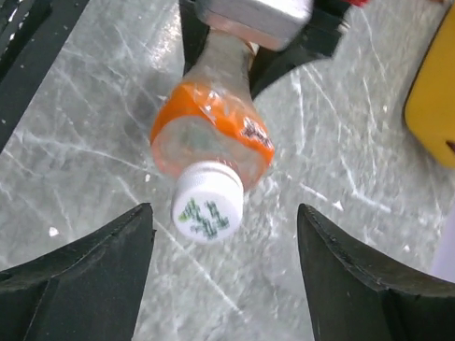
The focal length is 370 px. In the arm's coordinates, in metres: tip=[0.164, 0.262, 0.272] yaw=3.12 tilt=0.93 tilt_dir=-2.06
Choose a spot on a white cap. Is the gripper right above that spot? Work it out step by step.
White cap: pixel (207, 200)
Where the gripper would land: (222, 213)
Error right in the picture ≈ -0.005 m
Error up in the picture ≈ 0.005 m
Picture right, in the arm's axes = (cos(yaw), sin(yaw)) = (cos(3.12), sin(3.12)) = (-1.000, 0.022)
Picture up, in the arm's axes = (-sin(yaw), cos(yaw)) = (-0.022, -1.000)
Move = error right · picture right + error up · picture up = -0.005 · (-1.000, 0.022) + 0.005 · (-0.022, -1.000) = (0.005, -0.005) m
Goal = tip + move = (0.164, 0.262) + (0.005, -0.005) = (0.169, 0.257) m
Length of the move = √(0.005² + (-0.005)²) = 0.007 m
Lined up (within 0.02 m)? 0.007 < 0.02, so yes
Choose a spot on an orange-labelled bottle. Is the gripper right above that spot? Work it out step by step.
Orange-labelled bottle: pixel (212, 144)
Where the gripper would land: (222, 213)
Error right in the picture ≈ 0.012 m, after correcting for the viewing angle (in raw pixels, the point is left of the landing spot)
Error up in the picture ≈ 0.027 m
Picture right, in the arm's axes = (cos(yaw), sin(yaw)) = (cos(3.12), sin(3.12)) = (-1.000, 0.022)
Picture up, in the arm's axes = (-sin(yaw), cos(yaw)) = (-0.022, -1.000)
Move = error right · picture right + error up · picture up = 0.012 · (-1.000, 0.022) + 0.027 · (-0.022, -1.000) = (-0.013, -0.027) m
Goal = tip + move = (0.164, 0.262) + (-0.013, -0.027) = (0.151, 0.235) m
Length of the move = √((-0.013)² + (-0.027)²) = 0.030 m
Lined up (within 0.02 m)? 0.030 ≥ 0.02, so no
